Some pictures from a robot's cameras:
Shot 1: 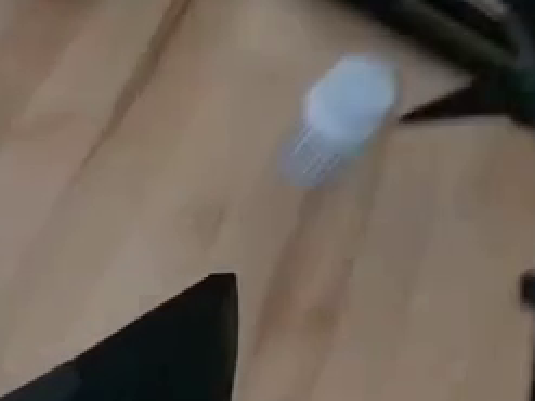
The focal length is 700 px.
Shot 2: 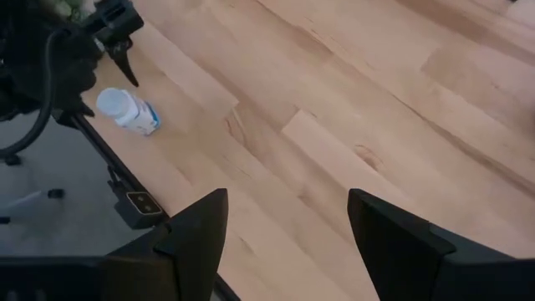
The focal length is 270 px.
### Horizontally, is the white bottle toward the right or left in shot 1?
right

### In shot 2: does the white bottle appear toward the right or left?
left

